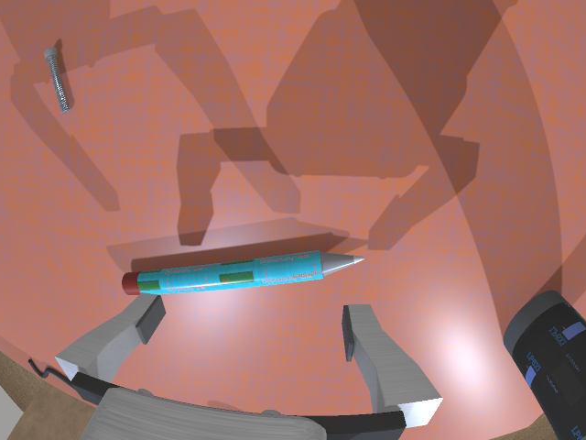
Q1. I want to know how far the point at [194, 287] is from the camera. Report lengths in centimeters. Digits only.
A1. 13

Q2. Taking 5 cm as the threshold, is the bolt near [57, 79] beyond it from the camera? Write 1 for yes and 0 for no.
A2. 1

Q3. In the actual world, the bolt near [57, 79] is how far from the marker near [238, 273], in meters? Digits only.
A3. 0.14

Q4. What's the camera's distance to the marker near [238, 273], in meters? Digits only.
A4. 0.13

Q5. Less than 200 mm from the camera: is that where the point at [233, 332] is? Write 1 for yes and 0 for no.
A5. 1

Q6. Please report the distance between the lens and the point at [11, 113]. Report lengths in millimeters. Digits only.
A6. 110

